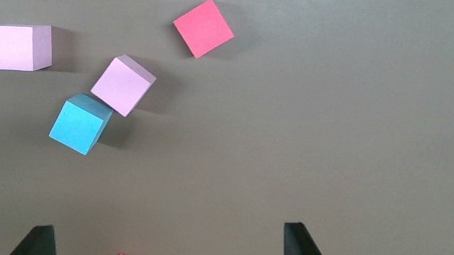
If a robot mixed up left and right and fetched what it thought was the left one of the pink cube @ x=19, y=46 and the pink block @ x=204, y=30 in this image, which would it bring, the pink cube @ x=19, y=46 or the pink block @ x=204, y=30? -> the pink block
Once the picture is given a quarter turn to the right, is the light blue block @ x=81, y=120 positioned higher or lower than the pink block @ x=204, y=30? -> higher
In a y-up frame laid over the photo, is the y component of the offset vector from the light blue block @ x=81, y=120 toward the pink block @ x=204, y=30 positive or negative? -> positive
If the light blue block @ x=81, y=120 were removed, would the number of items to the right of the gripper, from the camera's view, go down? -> no
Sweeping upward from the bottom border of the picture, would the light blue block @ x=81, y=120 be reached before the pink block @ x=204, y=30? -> yes
